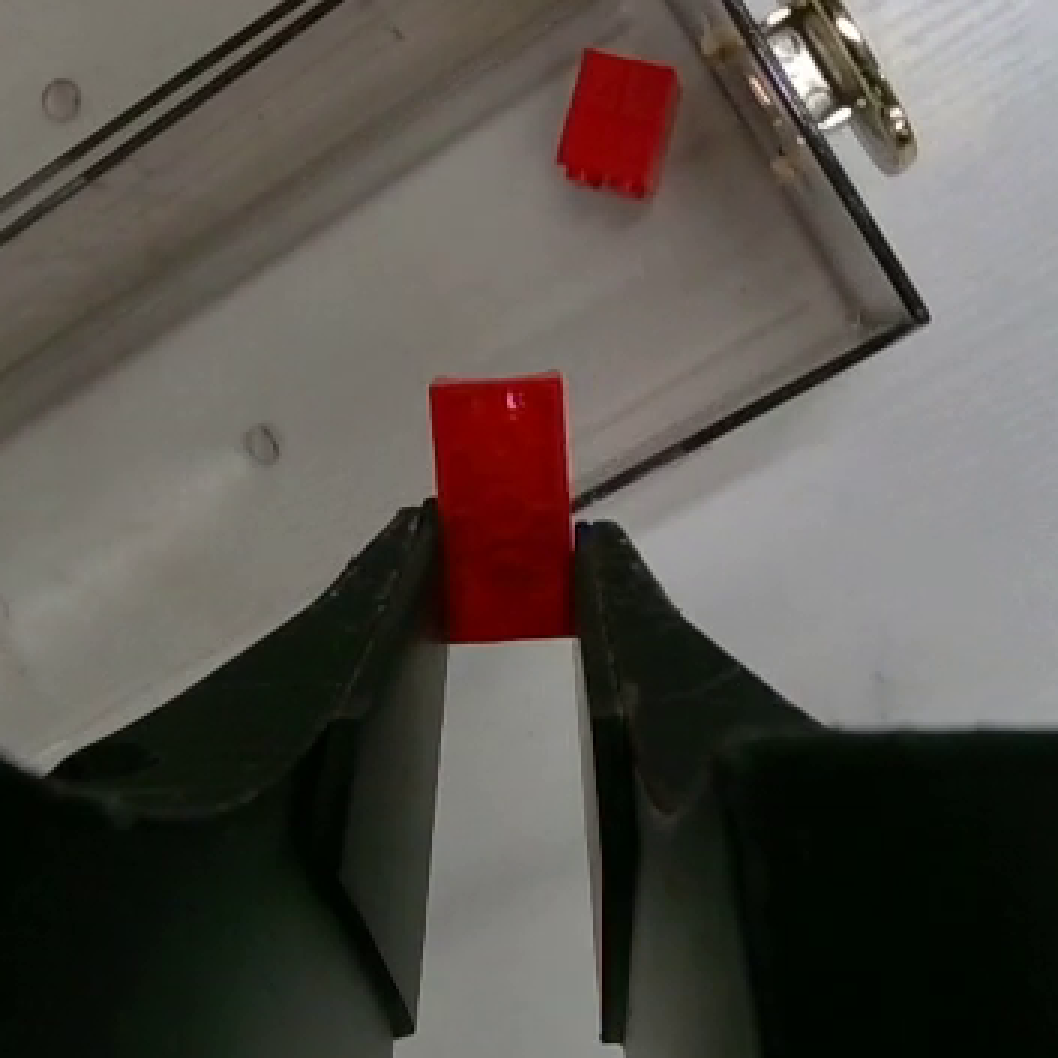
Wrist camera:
What's the biggest dimension of the red lego located at <502, 469> in mm? No need to be exact. Don't use digits.
Thirty-one millimetres

What is the distance between the camera and the red lego located at <502, 469> in mm? No need to be exact. Don't use digits.
One hundred forty millimetres

Tell me how wide the red lego located at <502, 469> is. Use mm. No need to be exact. Don't use digits.
Fifteen millimetres

